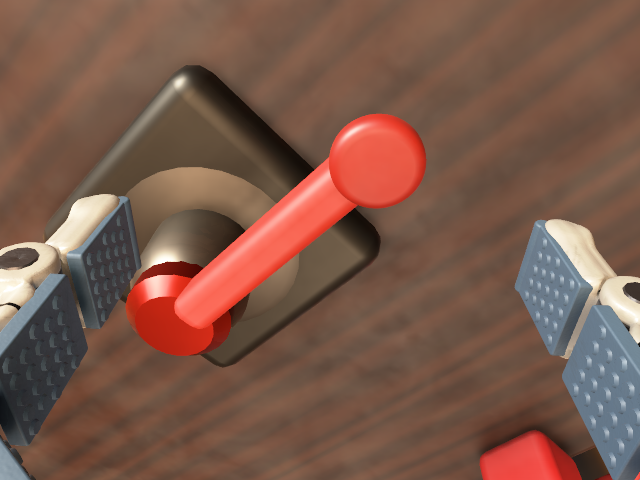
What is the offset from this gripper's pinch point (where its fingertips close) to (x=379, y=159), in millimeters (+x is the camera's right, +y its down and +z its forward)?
(15, -25, 12)

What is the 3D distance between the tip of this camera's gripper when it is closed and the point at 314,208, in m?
0.03

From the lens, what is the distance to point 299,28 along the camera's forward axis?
0.21 m

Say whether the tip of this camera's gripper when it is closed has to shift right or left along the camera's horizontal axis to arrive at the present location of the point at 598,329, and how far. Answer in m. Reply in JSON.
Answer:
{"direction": "right", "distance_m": 0.052}

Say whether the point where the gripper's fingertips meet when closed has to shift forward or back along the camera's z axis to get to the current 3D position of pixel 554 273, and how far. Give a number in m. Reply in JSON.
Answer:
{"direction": "back", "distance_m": 0.018}

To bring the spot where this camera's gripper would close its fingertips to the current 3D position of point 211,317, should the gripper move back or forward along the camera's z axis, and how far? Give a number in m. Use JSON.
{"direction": "forward", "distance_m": 0.055}

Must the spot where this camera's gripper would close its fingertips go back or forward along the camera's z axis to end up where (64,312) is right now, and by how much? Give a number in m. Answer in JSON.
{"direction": "back", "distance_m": 0.036}

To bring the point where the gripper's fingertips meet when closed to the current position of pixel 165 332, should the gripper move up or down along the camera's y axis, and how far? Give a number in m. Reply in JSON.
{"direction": "down", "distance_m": 0.037}

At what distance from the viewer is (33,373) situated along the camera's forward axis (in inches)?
3.72

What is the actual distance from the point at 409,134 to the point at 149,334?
0.13 meters

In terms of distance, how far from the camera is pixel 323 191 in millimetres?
164

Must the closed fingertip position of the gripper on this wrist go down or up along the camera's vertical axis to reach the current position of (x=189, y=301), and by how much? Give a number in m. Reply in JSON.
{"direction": "down", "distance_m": 0.023}

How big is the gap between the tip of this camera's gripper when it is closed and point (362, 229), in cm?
10.9

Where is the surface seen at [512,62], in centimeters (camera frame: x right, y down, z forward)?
(8.1, -7.4, 21.3)

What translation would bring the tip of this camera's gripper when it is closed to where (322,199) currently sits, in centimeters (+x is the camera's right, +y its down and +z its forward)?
(-0.2, -1.4, 2.5)

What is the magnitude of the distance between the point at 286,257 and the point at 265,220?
1.5cm

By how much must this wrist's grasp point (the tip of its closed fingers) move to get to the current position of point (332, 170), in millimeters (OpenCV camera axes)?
(1, -22, 16)

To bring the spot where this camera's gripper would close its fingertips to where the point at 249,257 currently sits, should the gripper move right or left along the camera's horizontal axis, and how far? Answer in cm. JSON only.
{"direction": "left", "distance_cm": 2.7}

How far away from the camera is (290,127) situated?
0.764ft

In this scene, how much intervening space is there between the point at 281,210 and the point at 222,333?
68mm
